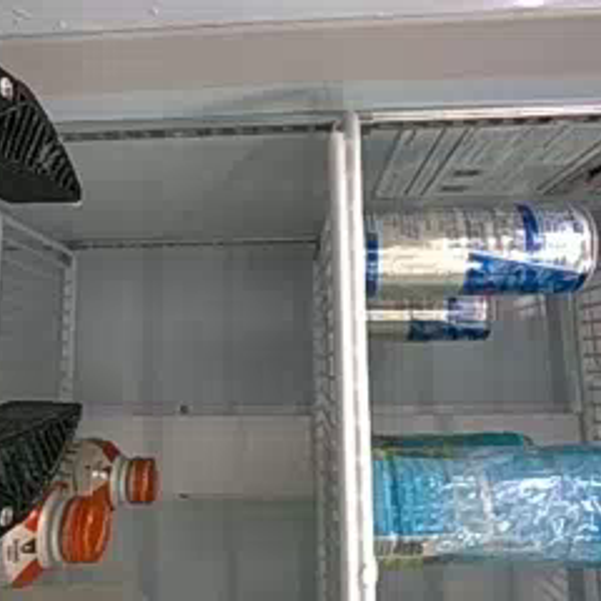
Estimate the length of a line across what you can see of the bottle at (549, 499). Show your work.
Actual size ≈ 6.2 cm
Endpoints: (549, 446), (549, 562)
Size in pixels = 562 − 446 = 116 px
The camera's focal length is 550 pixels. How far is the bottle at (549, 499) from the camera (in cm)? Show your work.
Distance from the camera = focal length × actual size / size in pixels = 550 × 6.2 / 116 = 29.4 cm
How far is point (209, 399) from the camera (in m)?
0.610
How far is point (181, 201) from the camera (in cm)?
46.3
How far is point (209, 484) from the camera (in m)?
0.582
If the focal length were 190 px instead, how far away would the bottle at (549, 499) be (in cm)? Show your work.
Distance from the camera = focal length × actual size / size in pixels = 190 × 6.2 / 116 = 10.2 cm
